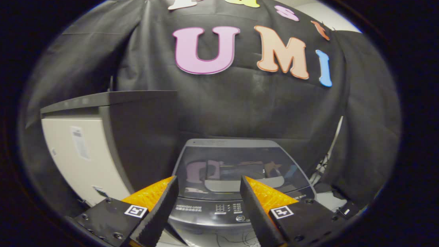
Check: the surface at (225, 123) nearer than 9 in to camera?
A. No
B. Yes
A. No
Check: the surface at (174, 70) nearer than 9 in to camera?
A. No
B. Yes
A. No
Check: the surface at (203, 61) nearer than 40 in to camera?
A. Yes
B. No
A. Yes
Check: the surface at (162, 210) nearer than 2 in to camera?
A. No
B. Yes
A. No
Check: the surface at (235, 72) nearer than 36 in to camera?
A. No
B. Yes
B. Yes
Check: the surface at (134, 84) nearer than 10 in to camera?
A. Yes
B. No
B. No
